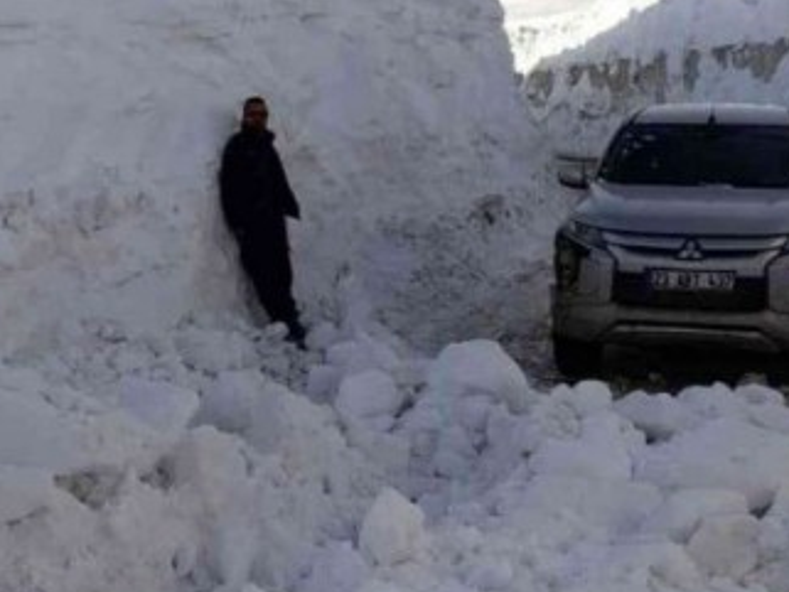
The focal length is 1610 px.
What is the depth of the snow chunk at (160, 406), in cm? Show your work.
Opposite edges: (120, 388), (196, 413)
Actual size ≈ 32.8 cm
Size in pixels = √((196 - 120)² + (413 - 388)²) = 80 px
Distance from the camera = focal length × actual size / size in pixels = 1610 × 32.8 / 80 = 660.1 cm
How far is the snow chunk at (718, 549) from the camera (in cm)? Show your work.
Opposite edges: (685, 545), (759, 545)
Actual size ≈ 28.0 cm
Size in pixels = 759 - 685 = 74 px
Distance from the camera = focal length × actual size / size in pixels = 1610 × 28.0 / 74 = 609.2 cm
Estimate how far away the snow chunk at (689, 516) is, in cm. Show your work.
Opposite edges: (650, 530), (736, 491)
Actual size ≈ 36.1 cm
Size in pixels = √((736 - 650)² + (530 - 491)²) = 94 px
Distance from the camera = focal length × actual size / size in pixels = 1610 × 36.1 / 94 = 618.3 cm
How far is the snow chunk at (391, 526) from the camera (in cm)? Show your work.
Opposite edges: (391, 487), (391, 565)
Actual size ≈ 27.5 cm
Size in pixels = 565 - 487 = 78 px
Distance from the camera = focal length × actual size / size in pixels = 1610 × 27.5 / 78 = 567.6 cm
